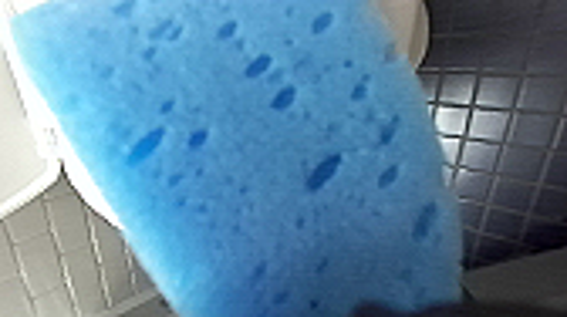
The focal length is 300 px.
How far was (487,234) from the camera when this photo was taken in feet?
1.606

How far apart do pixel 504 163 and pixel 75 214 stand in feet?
3.103

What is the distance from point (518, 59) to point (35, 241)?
1.035 meters

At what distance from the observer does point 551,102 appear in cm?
39.9

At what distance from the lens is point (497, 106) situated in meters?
0.437

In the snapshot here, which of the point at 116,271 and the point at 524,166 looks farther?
the point at 116,271

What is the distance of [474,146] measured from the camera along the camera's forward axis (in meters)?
0.469

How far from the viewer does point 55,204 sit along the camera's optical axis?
0.733 metres

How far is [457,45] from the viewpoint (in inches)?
17.62

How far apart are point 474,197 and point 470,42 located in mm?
247

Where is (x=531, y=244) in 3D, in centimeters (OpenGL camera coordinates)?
(39.7, -12.9, -45.3)

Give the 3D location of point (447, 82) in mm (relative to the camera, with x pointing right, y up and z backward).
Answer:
(275, 126, -469)

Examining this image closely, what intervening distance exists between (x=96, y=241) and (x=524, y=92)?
1010mm

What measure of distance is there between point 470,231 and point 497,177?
106 mm

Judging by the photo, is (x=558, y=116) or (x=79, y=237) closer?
(x=558, y=116)

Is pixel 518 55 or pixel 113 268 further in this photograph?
pixel 113 268

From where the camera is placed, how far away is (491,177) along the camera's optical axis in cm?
46.6

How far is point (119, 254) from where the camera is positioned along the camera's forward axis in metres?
0.894

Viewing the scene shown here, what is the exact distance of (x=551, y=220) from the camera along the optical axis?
1.416 ft

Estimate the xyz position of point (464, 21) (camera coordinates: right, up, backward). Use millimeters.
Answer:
(281, 207, -435)

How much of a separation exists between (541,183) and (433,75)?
223mm
